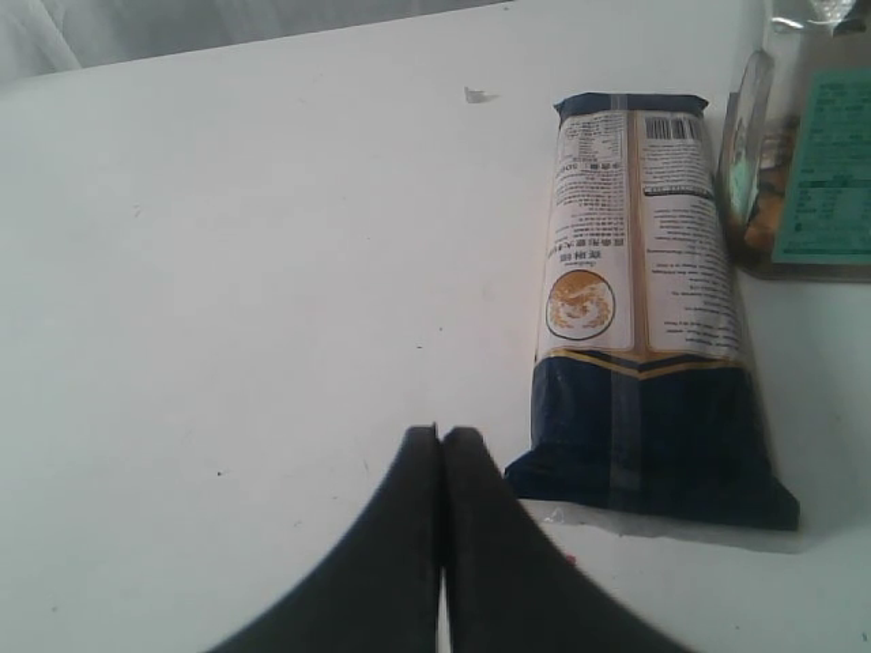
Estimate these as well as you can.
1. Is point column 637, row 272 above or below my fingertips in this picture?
above
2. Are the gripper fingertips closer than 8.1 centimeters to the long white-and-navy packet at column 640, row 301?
no
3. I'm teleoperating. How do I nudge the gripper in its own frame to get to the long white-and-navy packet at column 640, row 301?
8.5 centimeters right, 2.9 centimeters down, 16.2 centimeters forward
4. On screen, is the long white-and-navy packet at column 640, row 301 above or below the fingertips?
above
